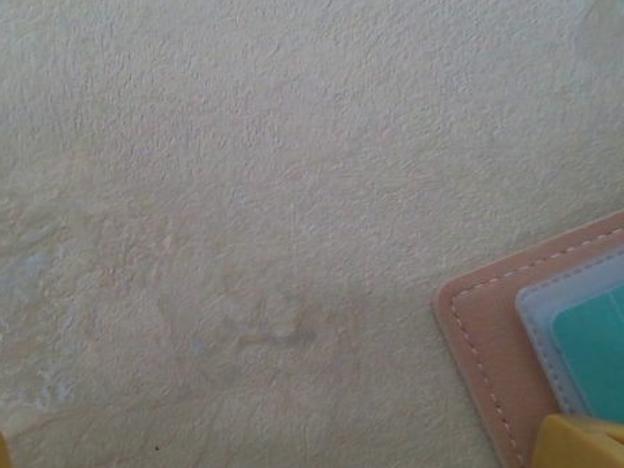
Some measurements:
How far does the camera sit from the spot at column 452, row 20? I'd estimate 4 inches.
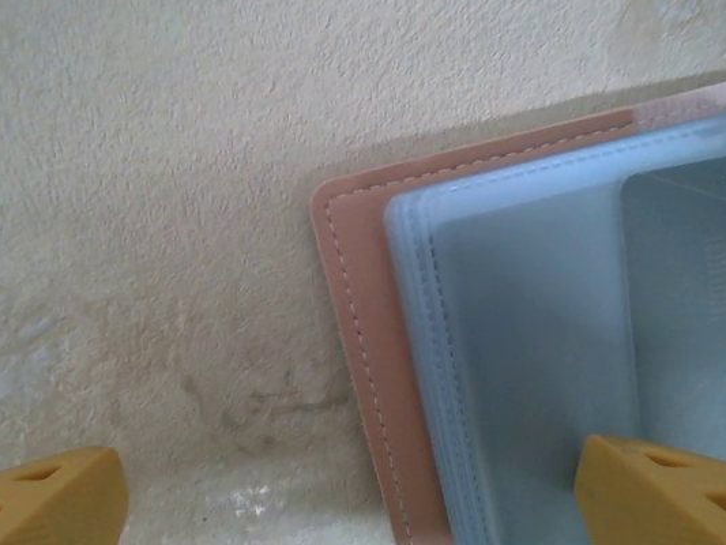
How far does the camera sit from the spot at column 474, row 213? I'd estimate 3 inches.
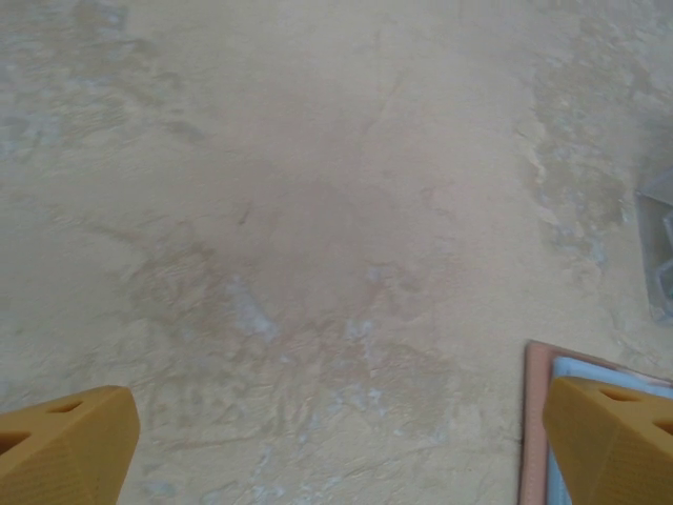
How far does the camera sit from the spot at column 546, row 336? I'd estimate 9 inches.
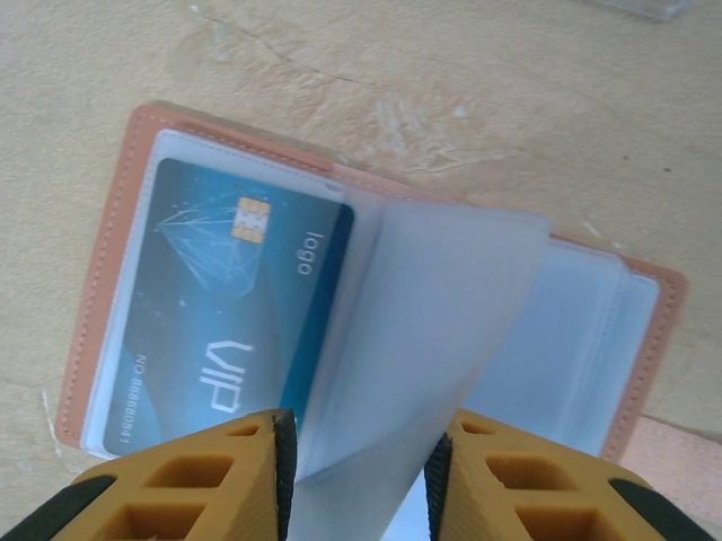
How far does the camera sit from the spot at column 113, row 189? I'd estimate 5 inches.
